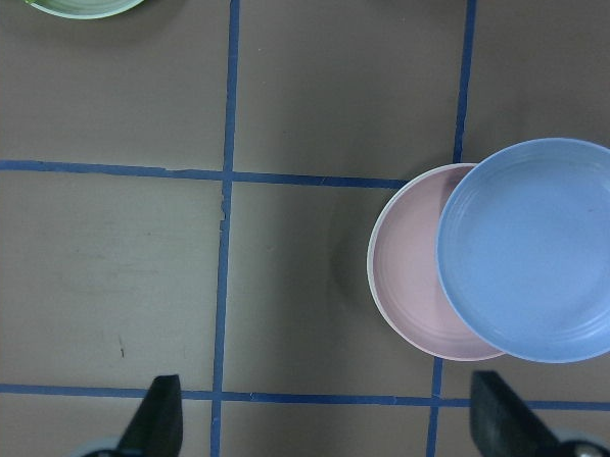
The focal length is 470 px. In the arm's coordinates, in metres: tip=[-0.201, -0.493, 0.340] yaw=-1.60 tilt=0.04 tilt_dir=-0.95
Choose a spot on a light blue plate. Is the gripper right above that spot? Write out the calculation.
Light blue plate: pixel (522, 250)
Where the gripper would land: (287, 241)
Error right in the image ≈ 0.242 m
Error up in the image ≈ -0.009 m
Image right, in the arm's axes = (cos(yaw), sin(yaw)) = (cos(-1.60), sin(-1.60)) = (-0.029, -1.000)
Image up, in the arm's axes = (-sin(yaw), cos(yaw)) = (1.000, -0.029)
Move = error right × image right + error up × image up = 0.242 × (-0.029, -1.000) + (-0.009) × (1.000, -0.029) = (-0.016, -0.242) m
New position = tip + move = (-0.201, -0.493) + (-0.016, -0.242) = (-0.217, -0.735) m
Length of the move = √((-0.016)² + (-0.242)²) = 0.243 m
Lined up (within 0.02 m)? 0.243 ≥ 0.02, so no
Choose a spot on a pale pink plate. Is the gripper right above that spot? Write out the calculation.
Pale pink plate: pixel (411, 299)
Where the gripper would land: (287, 241)
Error right in the image ≈ 0.132 m
Error up in the image ≈ -0.063 m
Image right, in the arm's axes = (cos(yaw), sin(yaw)) = (cos(-1.60), sin(-1.60)) = (-0.029, -1.000)
Image up, in the arm's axes = (-sin(yaw), cos(yaw)) = (1.000, -0.029)
Move = error right × image right + error up × image up = 0.132 × (-0.029, -1.000) + (-0.063) × (1.000, -0.029) = (-0.067, -0.130) m
New position = tip + move = (-0.201, -0.493) + (-0.067, -0.130) = (-0.268, -0.623) m
Length of the move = √((-0.067)² + (-0.130)²) = 0.146 m
Lined up (within 0.02 m)? 0.146 ≥ 0.02, so no
